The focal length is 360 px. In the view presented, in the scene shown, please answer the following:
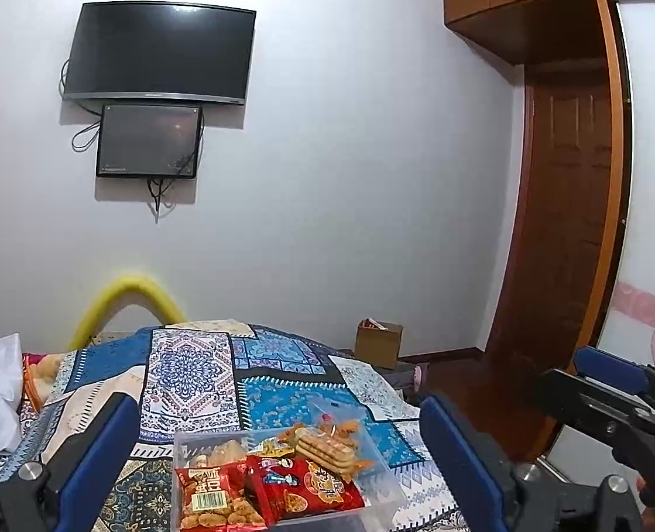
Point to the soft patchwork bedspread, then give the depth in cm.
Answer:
[187, 380], 57.9 cm

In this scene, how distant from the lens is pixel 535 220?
191.0 centimetres

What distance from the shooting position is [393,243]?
1.804 m

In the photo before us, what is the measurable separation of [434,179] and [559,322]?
1.059 meters

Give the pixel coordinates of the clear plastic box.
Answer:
(281, 527)

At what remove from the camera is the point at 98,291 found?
1.253 metres

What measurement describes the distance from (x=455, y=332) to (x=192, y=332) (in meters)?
1.864

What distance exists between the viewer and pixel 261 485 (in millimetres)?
316

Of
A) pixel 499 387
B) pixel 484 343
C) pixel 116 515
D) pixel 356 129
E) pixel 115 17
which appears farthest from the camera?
pixel 484 343

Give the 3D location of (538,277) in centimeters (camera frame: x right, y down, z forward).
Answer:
(125.6, 4.3, 186.8)

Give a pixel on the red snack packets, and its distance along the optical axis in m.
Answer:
[222,497], 0.281 m

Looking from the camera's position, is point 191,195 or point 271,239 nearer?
point 191,195

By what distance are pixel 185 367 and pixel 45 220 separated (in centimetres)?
104.9

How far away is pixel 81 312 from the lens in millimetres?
1235

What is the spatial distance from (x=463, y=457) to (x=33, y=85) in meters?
1.654

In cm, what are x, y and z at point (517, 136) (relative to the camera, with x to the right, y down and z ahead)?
(124.7, -85.3, 200.2)

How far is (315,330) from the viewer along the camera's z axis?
5.687 feet

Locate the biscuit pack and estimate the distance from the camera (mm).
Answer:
[331,448], 368 mm

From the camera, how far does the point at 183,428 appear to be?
48.8 cm

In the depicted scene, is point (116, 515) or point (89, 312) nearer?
point (116, 515)

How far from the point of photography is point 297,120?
145.2 cm
